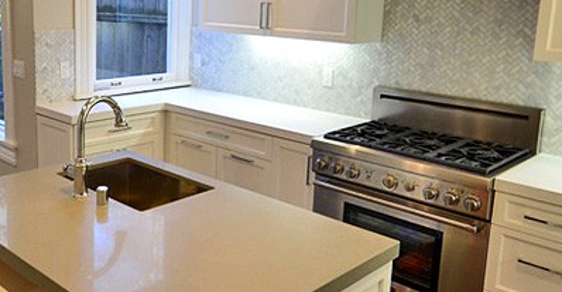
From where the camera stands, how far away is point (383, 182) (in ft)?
10.2

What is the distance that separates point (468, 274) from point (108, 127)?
86.0 inches

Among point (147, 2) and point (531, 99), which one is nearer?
point (531, 99)

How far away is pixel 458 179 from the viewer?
2863mm

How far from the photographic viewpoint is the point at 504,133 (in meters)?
3.31

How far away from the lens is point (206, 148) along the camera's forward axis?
13.0 feet

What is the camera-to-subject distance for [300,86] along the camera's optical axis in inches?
164

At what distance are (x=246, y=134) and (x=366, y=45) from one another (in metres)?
0.86

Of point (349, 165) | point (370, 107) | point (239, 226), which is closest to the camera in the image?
point (239, 226)

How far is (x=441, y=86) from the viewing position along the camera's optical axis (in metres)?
3.52

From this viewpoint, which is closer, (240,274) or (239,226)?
(240,274)

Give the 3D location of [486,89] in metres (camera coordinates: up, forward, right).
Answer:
(0.29, 3.37, 1.02)

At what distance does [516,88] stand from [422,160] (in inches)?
27.1

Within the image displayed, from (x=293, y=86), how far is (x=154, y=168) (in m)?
1.76

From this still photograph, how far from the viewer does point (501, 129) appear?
3319 millimetres

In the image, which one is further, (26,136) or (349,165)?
(26,136)

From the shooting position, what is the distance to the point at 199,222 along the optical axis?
211 cm

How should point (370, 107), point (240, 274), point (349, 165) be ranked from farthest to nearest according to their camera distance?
point (370, 107) → point (349, 165) → point (240, 274)

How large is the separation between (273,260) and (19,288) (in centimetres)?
82

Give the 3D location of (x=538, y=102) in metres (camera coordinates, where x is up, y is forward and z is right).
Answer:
(0.21, 3.23, 1.21)

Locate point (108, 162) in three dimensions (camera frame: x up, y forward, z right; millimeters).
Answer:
(-70, 2594, -728)

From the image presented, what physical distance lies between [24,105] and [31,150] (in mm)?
308

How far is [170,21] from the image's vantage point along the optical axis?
4616 mm
